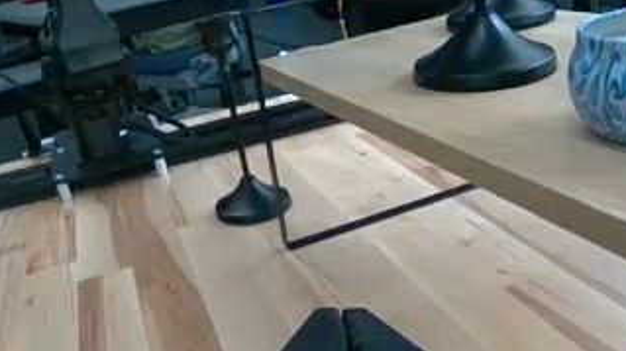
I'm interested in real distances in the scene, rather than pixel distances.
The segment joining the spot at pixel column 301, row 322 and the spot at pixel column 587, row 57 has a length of 246 mm.
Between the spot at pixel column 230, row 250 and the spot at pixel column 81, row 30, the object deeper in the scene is the spot at pixel column 81, row 30.
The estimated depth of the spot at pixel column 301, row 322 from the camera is 401 mm.
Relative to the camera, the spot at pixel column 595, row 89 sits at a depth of 218 mm.
